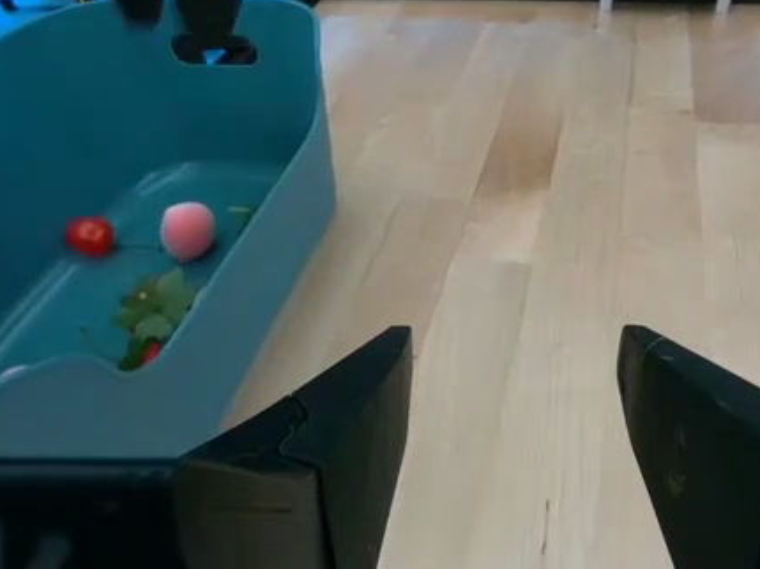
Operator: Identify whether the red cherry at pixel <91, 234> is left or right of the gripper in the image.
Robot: Should be left.
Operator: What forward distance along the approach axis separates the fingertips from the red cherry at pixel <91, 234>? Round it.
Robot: 0.23 metres ahead.
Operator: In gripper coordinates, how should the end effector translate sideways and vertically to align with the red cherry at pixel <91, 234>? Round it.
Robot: Move 0.24 metres left and 0.05 metres down.
